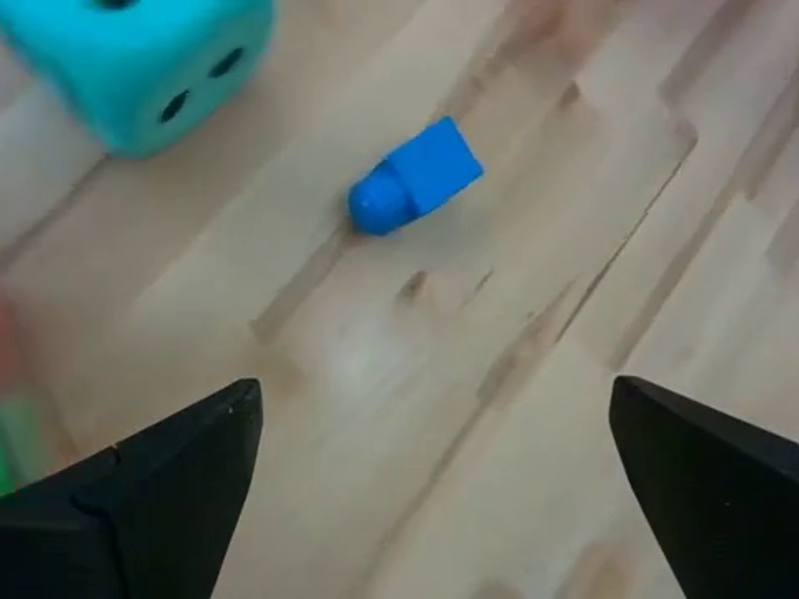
the teal die left/right from fingers (cm; positive means right): -8.7
remaining end effector advance to the teal die (cm): 8.5
the small blue plastic block at pixel (430, 168) distance along gripper axis (cm): 15.2
